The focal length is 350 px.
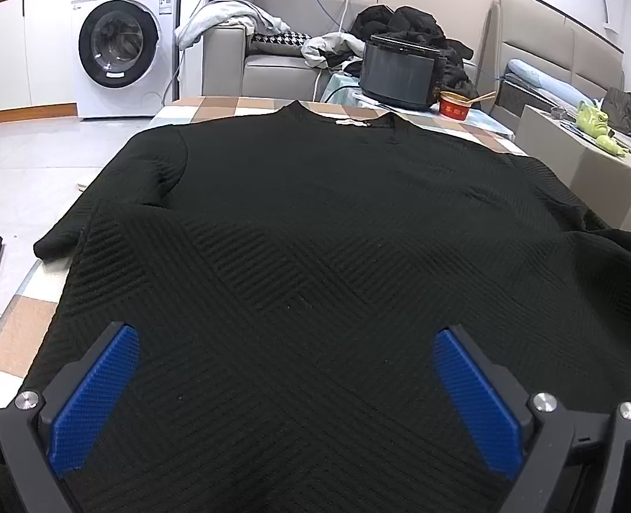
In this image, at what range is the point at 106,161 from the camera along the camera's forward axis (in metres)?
1.453

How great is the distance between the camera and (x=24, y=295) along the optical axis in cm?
22.0

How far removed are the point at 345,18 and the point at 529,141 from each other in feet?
5.319

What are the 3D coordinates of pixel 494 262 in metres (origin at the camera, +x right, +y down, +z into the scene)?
(0.196, 0.010, 0.351)

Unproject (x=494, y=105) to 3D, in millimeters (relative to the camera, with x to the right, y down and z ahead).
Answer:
(1389, -1101, 2265)

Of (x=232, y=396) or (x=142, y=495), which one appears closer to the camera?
(x=142, y=495)

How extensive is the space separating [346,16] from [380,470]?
8.206ft

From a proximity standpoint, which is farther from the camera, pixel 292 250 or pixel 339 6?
pixel 339 6

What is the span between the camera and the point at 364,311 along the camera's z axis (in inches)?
10.66

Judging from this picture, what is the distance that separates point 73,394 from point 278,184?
37.7 cm

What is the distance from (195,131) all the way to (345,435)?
487 millimetres

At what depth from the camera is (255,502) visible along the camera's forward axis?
153 mm

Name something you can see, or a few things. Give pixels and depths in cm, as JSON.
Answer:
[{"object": "checked table", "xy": [7, 339], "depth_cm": 18.7}]

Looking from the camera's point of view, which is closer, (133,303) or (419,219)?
(133,303)

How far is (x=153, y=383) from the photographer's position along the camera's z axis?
0.640ft

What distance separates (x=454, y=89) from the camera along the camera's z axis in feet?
4.739

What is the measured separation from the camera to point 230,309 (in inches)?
9.62

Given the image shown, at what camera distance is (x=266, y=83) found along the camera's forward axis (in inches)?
65.20
